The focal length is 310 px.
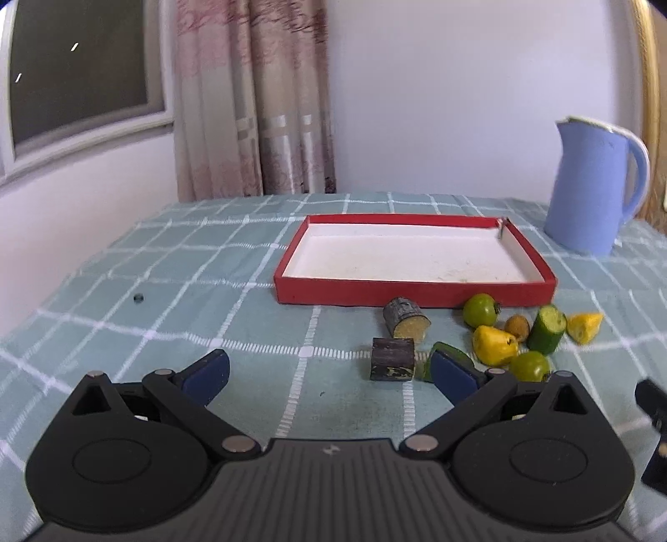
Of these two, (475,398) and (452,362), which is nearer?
(475,398)

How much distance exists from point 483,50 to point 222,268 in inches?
48.81

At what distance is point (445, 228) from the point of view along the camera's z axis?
17.87 inches

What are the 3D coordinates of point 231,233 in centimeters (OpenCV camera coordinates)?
(-17.1, -7.6, 52.1)

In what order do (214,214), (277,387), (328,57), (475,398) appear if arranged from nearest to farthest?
(475,398)
(277,387)
(214,214)
(328,57)

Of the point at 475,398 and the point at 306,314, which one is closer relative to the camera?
the point at 475,398

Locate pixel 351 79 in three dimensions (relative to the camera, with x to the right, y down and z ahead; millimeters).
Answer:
(90, -844, 1139)

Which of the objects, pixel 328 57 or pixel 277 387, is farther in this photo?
pixel 328 57

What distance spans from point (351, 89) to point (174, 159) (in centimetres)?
78.6

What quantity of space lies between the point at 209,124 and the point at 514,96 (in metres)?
1.13

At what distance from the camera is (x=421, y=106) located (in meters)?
1.10

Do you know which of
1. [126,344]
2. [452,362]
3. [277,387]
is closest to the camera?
[452,362]

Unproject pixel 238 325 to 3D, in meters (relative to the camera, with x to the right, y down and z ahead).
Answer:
(-0.095, 0.049, 0.310)

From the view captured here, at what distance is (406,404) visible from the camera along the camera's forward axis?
219 mm

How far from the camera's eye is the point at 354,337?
0.29 metres

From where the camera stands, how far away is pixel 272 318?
1.042 feet

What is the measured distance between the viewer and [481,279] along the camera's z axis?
0.36m

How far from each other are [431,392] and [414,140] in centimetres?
119.3

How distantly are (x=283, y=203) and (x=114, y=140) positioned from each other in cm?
60.4

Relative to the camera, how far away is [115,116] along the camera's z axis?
680 mm

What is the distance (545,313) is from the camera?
0.785 feet

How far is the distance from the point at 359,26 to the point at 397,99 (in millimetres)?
376

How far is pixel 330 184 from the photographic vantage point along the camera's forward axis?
1.38 metres
